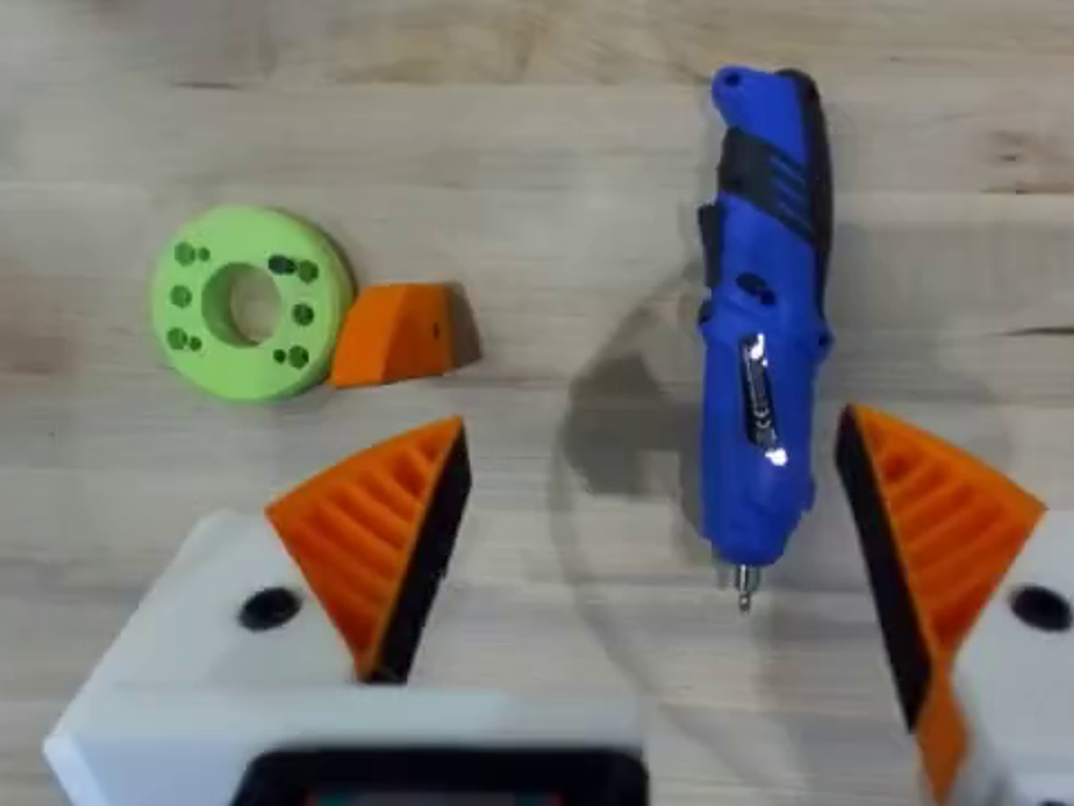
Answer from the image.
> How long is the blue screwdriver in actual size?
198 millimetres
> I'm about to grab the blue screwdriver. How wide is it?
52 millimetres
